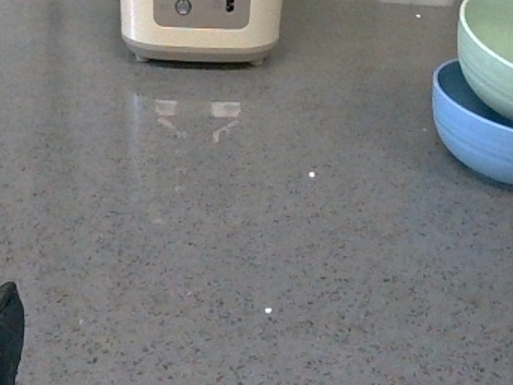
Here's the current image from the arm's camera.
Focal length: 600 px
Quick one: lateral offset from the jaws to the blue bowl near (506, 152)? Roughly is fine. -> 0.17 m to the right.
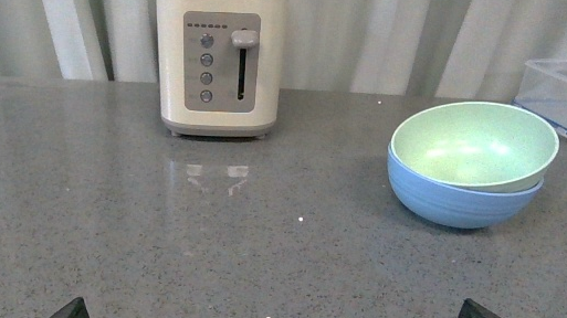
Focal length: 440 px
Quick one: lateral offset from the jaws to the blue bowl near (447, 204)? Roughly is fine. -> 0.18 m to the right.
